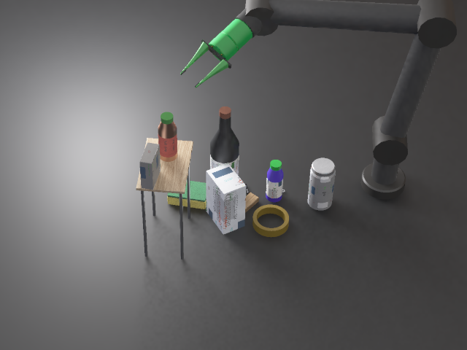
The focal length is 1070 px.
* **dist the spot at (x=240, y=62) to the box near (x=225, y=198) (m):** 0.7
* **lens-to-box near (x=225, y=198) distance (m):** 2.7
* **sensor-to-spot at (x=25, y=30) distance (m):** 3.4
